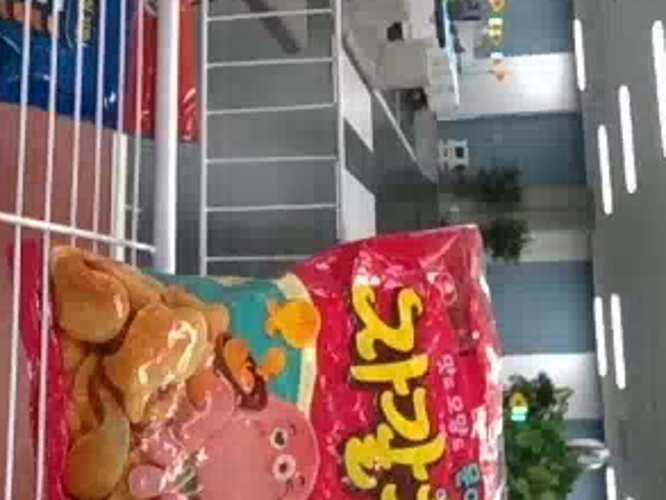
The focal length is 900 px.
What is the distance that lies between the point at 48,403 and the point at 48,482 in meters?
0.03

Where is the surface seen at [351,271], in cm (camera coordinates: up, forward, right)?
(-0.9, 42.3, 0.8)

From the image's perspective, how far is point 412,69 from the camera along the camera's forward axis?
684.4 cm

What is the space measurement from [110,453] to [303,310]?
0.323ft

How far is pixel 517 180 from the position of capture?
25.571 ft

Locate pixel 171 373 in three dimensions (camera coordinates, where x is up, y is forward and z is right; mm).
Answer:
(-48, 364, -64)

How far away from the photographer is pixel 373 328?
0.42m

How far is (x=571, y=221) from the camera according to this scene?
7.62 metres

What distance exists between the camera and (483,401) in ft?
1.47

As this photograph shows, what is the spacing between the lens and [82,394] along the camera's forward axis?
0.36 meters

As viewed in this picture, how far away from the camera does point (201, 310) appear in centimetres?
37.4

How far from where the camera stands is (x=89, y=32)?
0.47 m

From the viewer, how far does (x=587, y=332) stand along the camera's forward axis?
24.665 feet

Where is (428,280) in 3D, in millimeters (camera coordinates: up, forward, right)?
(-14, 443, 46)
